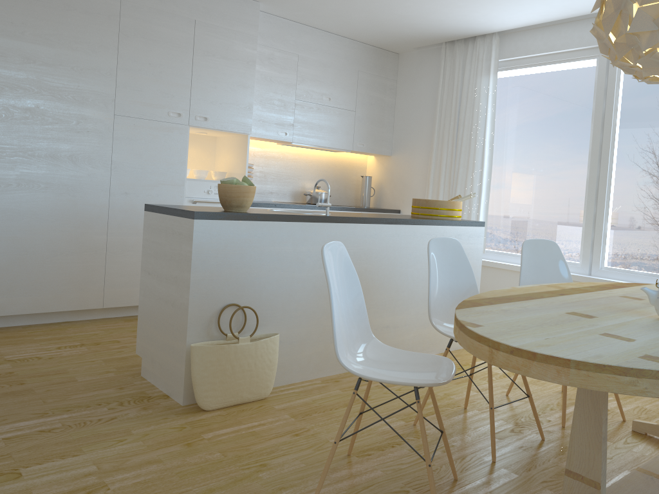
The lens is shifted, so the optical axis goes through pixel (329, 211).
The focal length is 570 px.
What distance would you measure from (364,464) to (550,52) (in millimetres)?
4095

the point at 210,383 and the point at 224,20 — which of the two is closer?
the point at 210,383

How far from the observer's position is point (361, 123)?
6130 mm

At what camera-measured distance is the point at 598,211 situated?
4.73m

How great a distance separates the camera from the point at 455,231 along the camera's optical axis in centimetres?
407

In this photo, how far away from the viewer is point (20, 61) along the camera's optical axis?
381 cm

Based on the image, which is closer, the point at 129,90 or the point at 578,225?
the point at 129,90

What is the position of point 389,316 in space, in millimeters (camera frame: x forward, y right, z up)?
(3681, 385, -684)

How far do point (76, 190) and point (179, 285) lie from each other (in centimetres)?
174

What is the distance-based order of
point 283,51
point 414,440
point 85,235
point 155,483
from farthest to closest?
point 283,51
point 85,235
point 414,440
point 155,483

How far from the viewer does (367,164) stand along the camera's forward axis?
6760mm

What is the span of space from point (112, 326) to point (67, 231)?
0.76 metres

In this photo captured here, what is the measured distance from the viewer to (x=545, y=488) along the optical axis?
2207mm

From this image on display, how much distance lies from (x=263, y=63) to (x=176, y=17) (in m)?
1.00

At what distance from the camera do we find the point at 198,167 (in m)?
5.34

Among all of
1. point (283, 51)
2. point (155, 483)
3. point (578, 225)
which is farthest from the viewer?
point (283, 51)

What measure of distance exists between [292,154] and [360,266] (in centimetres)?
279

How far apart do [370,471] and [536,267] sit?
1.65 meters

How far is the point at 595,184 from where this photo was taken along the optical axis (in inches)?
187

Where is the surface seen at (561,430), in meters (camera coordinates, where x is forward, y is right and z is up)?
(2.80, 1.14, -1.08)

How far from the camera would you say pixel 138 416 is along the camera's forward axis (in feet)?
8.57

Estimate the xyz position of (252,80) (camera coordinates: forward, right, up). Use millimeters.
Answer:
(4983, -673, 1141)

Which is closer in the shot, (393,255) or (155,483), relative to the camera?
(155,483)
